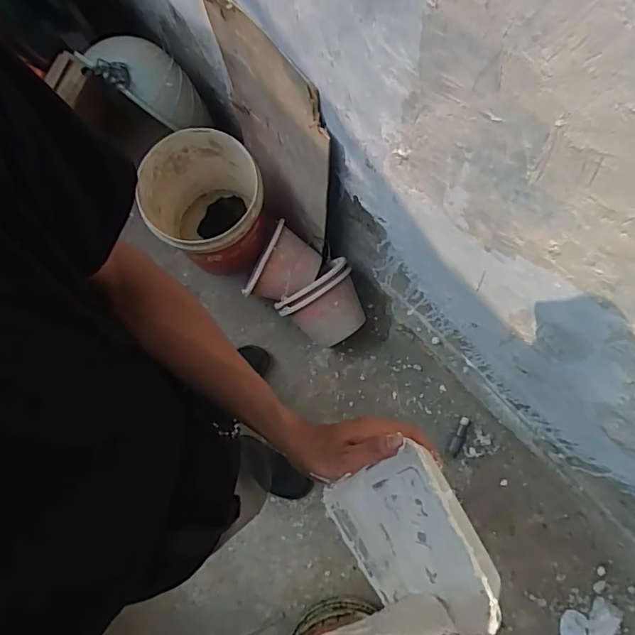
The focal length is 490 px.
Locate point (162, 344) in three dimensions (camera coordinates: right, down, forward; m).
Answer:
(-0.147, 0.026, 0.467)

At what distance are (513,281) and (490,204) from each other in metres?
0.18

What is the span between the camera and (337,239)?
1.55 m

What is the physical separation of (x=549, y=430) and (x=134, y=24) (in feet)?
5.85

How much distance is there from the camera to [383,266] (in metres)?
1.44

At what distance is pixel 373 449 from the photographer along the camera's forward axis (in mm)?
439

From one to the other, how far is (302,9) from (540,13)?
1.472 ft

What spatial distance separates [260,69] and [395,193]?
0.42 meters

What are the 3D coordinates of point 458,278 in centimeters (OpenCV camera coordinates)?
(30.2, -8.4, 105.9)

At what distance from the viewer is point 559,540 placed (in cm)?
150.0

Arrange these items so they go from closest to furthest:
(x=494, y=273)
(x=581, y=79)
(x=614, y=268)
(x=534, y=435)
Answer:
(x=581, y=79), (x=614, y=268), (x=494, y=273), (x=534, y=435)

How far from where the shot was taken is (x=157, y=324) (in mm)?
462

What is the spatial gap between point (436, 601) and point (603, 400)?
633mm

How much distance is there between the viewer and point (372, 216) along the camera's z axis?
47.51 inches

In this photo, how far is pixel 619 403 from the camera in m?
0.90

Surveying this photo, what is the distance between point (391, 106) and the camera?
0.79 metres

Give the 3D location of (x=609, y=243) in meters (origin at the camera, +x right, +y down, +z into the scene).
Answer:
(0.367, -0.093, 0.622)

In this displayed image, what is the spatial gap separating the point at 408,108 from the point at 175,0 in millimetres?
793

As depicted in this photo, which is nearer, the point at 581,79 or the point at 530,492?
the point at 581,79

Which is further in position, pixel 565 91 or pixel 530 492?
pixel 530 492

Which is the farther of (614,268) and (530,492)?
(530,492)

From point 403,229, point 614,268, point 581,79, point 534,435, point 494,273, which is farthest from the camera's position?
point 534,435

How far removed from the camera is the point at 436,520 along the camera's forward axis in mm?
466
